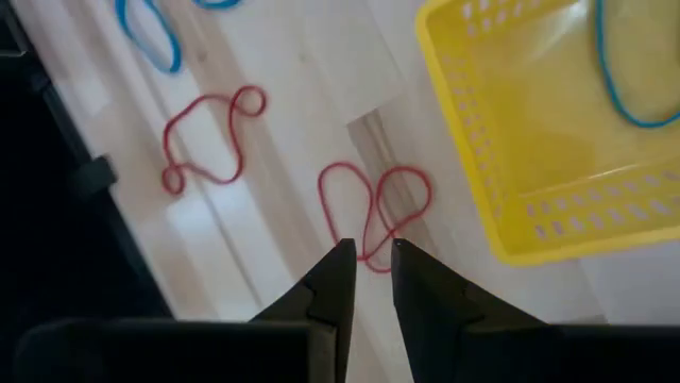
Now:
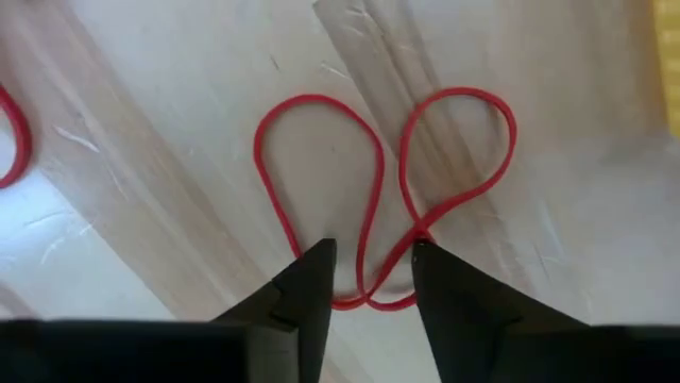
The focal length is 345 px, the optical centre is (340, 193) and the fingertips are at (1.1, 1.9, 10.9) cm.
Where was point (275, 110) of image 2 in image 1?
[327, 167]
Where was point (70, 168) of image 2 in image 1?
[253, 178]
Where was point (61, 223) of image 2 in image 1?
[245, 201]
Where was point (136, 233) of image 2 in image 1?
[271, 210]
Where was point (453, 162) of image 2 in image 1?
[405, 200]
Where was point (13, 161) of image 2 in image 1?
[235, 172]
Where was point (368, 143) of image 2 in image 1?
[365, 187]
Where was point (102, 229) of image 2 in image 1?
[259, 206]
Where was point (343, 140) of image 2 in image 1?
[355, 184]
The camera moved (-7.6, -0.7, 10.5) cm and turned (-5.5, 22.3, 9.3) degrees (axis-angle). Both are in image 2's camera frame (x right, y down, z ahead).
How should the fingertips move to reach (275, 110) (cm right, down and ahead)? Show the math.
Match in image 1: (327, 167)
Lens distortion: small
Without the rotation = (327, 167) rotated by (5.5, -22.3, -9.3) degrees = (175, 143)
Parallax in x = 175 - 275 = -100 px
Pixels from centre = 175 - 340 = -165 px
Depth = (focal length · move right - pixels from centre · move ahead) / parallax = (345 · (-7.6) - (-165) · 10.5) / (-100) = (-2622 - (-1732.5)) / (-100) = -889.5 / (-100) = 8.9 cm
Right of the camera = (x - centre x) · depth / focal length = (275 - 340) · 8.9 / 345 = -1.7 cm
Down from the camera = (y - centre y) · depth / focal length = (110 - 193) · 8.9 / 345 = -2.1 cm
From the fingertips = (right, down, depth) - fingertips = (-1.7, -2.1, 8.9) - (1.1, 1.9, 10.9) = (-2.8, -4.0, -2.0) cm
Between the fingers? no
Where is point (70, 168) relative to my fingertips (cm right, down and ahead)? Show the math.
Match in image 1: (253, 178)
Lens distortion: small, but the parallax is too slight for a reliable depth
Depth ≈ 9.4 cm
Right of the camera = (x - centre x) · depth / focal length = (70 - 340) · 9.4 / 345 = -7.4 cm
Down from the camera = (y - centre y) · depth / focal length = (168 - 193) · 9.4 / 345 = -0.7 cm
From the fingertips = (right, down, depth) - fingertips = (-7.4, -0.7, 9.4) - (1.1, 1.9, 10.9) = (-8.5, -2.6, -1.5) cm
Between the fingers? no
